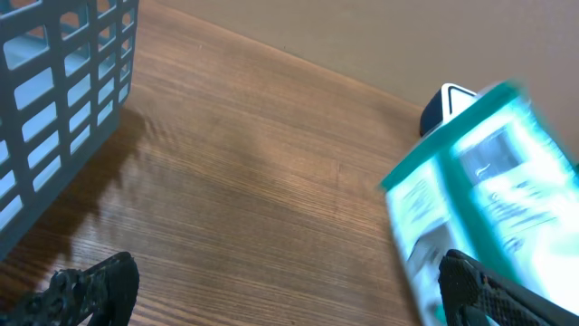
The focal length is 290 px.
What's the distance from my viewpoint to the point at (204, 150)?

32.2 cm

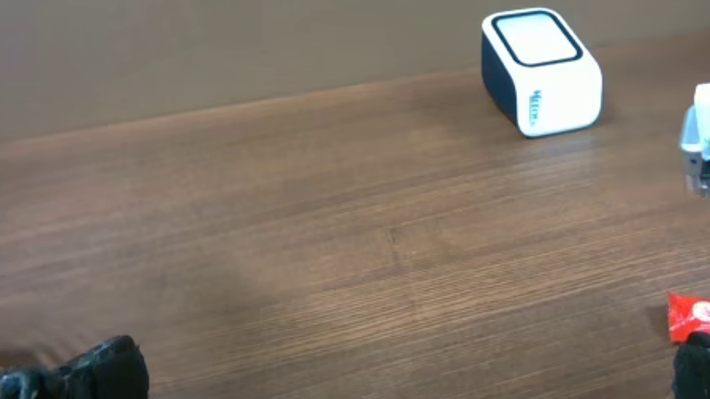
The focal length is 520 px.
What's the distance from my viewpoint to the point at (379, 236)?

38.9 cm

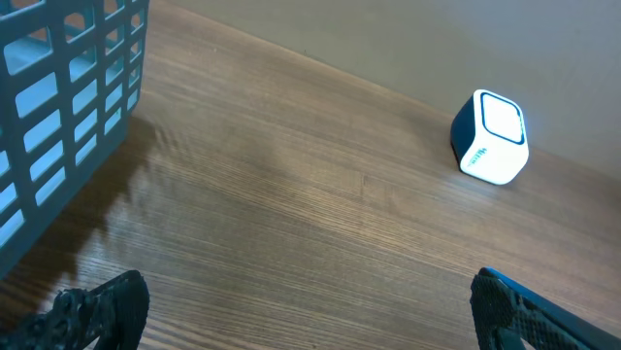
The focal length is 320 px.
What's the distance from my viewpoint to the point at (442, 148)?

50.3 cm

